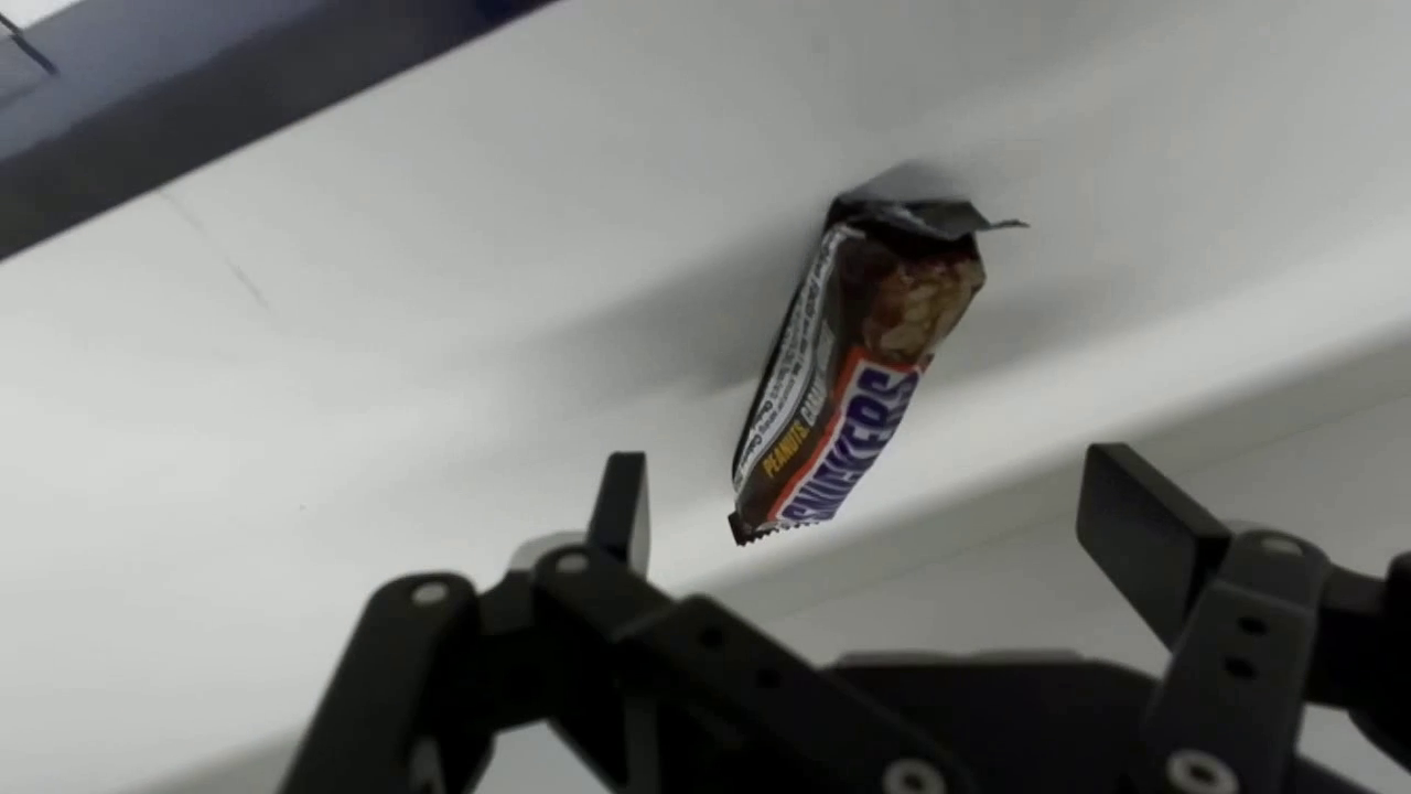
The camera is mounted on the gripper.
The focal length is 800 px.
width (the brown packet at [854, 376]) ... 36 mm
